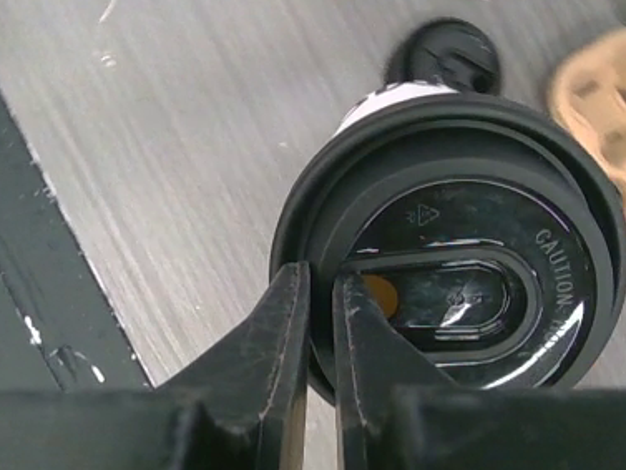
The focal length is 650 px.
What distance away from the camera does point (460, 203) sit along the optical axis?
0.143 metres

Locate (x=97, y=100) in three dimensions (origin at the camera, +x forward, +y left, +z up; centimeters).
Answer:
(50.2, 16.6, 10.4)

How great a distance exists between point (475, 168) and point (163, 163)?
0.402 meters

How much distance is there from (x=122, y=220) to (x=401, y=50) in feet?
0.825

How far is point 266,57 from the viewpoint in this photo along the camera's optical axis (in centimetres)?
51.3

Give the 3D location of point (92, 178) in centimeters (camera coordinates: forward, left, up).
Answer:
(50.4, 17.0, 4.4)

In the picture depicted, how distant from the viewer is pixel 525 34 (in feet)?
1.747

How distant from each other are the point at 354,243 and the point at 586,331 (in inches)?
2.34

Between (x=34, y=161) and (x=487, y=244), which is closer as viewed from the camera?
(x=487, y=244)

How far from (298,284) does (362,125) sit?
40 mm

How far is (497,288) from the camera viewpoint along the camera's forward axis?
151 mm

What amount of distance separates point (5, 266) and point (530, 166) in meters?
0.458

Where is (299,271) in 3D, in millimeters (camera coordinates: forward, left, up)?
(139, 3, -8)

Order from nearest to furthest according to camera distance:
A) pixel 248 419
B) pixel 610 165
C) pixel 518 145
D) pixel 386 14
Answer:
pixel 248 419 → pixel 518 145 → pixel 610 165 → pixel 386 14

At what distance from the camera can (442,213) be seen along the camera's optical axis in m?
0.144

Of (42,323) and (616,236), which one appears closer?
(616,236)

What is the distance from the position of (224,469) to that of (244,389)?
3.1 cm

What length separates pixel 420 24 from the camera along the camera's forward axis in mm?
524

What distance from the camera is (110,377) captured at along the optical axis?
0.510 m

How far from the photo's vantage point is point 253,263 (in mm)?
518

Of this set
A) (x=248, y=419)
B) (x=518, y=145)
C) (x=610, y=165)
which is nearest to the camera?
(x=248, y=419)

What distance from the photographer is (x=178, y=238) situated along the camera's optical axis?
512mm
